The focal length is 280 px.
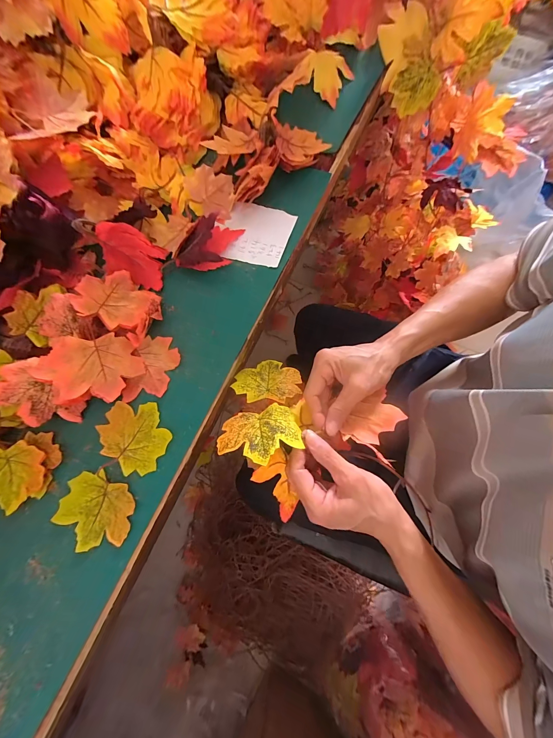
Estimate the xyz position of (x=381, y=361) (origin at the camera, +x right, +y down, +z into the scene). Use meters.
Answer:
(0.115, -0.008, 0.300)

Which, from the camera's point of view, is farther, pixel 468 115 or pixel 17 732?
pixel 468 115

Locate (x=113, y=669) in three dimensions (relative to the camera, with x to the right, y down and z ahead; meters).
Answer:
(-0.472, 0.870, 0.797)

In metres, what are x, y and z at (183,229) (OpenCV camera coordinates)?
(-0.135, -0.204, 0.402)

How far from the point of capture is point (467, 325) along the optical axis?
343 mm

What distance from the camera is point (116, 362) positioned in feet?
1.15

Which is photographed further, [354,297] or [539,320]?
[354,297]

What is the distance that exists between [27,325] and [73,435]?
0.508ft

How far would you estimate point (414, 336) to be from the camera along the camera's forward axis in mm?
315

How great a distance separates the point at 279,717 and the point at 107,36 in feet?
4.27

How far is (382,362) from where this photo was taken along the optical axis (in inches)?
11.83

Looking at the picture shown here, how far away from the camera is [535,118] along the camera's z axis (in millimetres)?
958

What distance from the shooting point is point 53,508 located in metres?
0.33

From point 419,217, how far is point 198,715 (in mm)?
1446

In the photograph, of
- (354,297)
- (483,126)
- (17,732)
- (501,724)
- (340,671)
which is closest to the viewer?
(501,724)

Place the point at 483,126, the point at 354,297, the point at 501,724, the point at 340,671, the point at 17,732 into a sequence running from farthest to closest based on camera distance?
the point at 354,297, the point at 340,671, the point at 483,126, the point at 17,732, the point at 501,724

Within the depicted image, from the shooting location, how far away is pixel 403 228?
2.391 feet

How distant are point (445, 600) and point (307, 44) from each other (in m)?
0.74

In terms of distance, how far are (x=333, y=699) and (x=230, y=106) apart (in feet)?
3.92

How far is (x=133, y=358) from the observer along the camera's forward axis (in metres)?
0.36

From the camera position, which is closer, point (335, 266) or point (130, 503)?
point (130, 503)

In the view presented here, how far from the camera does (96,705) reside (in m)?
0.76

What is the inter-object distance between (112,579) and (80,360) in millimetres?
255
